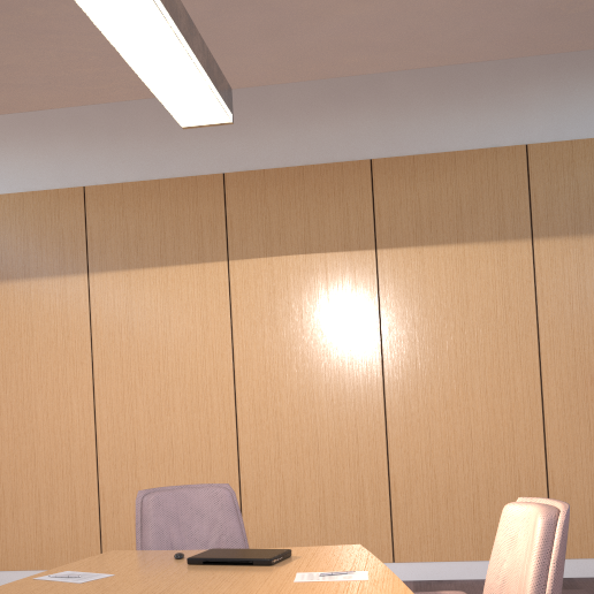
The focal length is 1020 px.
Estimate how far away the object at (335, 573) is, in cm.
328.2
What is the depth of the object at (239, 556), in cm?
369.6
